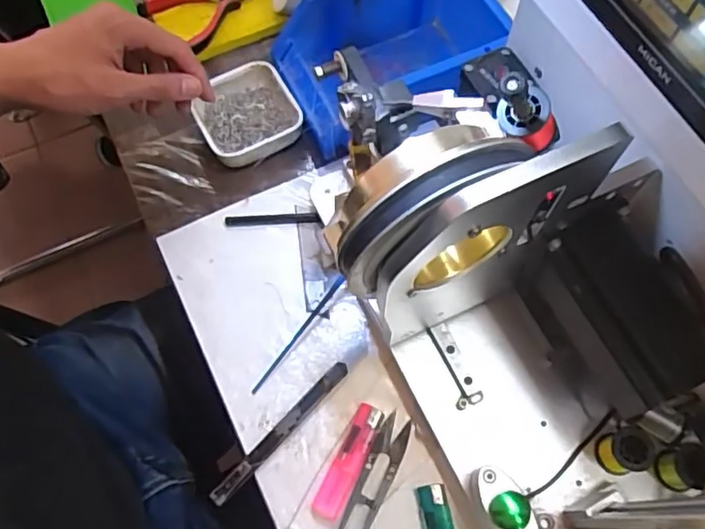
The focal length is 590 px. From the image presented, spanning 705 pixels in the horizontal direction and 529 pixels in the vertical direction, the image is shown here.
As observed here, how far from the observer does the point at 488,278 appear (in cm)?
41.7

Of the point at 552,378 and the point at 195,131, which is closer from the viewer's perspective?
the point at 552,378

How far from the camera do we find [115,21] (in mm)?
405

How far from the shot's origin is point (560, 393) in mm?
421

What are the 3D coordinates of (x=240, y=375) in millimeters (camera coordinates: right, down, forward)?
(-84, 84, 447)

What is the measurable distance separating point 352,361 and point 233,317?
0.101 m

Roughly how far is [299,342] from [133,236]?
92.3 centimetres

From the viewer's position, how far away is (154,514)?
0.500m

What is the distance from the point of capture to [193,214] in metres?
0.502

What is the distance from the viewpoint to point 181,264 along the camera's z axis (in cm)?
48.8

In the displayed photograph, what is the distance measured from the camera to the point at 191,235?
1.623ft

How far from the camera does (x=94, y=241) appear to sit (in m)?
1.265

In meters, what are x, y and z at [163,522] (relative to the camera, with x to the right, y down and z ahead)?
(-0.159, 0.216, 0.498)

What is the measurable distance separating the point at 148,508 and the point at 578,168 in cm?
43.5

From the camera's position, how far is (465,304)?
0.432m

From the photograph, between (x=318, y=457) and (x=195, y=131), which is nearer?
(x=318, y=457)

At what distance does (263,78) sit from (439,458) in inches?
14.11

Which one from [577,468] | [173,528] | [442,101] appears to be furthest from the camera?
[173,528]

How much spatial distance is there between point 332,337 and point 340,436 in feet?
0.244

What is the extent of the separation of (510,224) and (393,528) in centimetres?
23.3

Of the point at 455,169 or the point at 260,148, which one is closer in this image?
the point at 455,169

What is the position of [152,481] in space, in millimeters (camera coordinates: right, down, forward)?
(-170, 185, 508)

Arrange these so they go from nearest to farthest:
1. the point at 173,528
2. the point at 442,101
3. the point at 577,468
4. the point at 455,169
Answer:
the point at 455,169 < the point at 442,101 < the point at 577,468 < the point at 173,528
